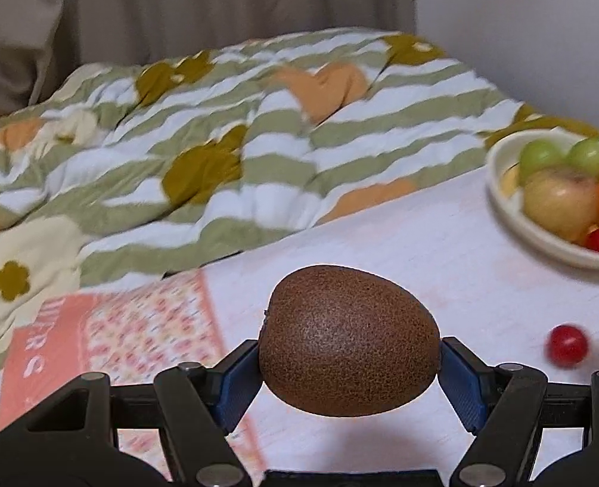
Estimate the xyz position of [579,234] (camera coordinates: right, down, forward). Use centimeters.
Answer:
(23.1, -0.8, 31.8)

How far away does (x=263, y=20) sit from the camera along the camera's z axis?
51.60 inches

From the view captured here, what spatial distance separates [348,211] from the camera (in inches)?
25.11

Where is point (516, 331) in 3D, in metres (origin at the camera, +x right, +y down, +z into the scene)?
(0.159, 0.065, 0.298)

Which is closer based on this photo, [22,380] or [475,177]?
[22,380]

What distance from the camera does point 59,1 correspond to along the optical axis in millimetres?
913

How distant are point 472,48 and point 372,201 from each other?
813 millimetres

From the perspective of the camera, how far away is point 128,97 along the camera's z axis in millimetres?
985

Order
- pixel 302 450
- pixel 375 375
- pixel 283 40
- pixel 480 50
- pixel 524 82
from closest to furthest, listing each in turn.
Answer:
pixel 375 375 → pixel 302 450 → pixel 524 82 → pixel 480 50 → pixel 283 40

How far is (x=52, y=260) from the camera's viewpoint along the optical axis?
2.080 ft

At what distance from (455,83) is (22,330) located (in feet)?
3.084

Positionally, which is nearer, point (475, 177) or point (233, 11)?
point (475, 177)

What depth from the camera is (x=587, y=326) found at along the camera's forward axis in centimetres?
29.0

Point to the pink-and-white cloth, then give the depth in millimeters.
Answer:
(413,249), 365 millimeters

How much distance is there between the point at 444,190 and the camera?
422 mm

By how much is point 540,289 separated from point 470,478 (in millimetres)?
312

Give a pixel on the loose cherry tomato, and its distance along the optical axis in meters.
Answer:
[567, 343], 0.260 meters

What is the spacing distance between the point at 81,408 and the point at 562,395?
0.112 m

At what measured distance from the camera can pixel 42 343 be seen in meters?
0.317

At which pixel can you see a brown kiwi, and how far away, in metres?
(346, 338), 0.129 metres
